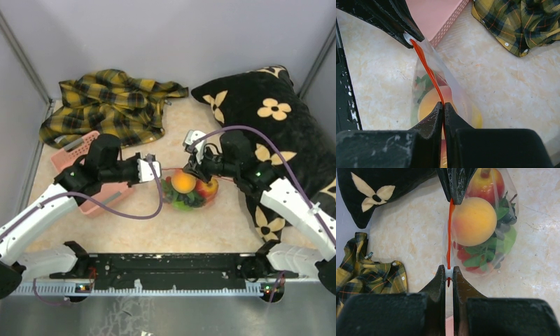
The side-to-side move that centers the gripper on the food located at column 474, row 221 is 3.3 centimetres to the right.
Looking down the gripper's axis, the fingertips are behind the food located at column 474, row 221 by 7.6 centimetres.
